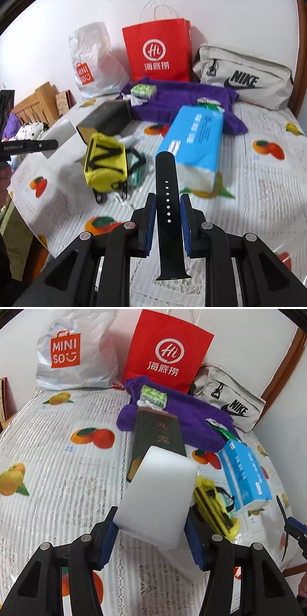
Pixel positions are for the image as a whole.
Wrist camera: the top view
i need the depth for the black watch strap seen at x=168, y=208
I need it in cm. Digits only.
10.9
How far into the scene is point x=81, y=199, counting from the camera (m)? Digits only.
0.231
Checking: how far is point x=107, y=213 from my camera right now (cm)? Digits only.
20.7
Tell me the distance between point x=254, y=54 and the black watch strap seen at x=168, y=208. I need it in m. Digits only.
0.526
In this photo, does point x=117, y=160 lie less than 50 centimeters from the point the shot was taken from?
yes
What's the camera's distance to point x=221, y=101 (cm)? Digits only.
36.9
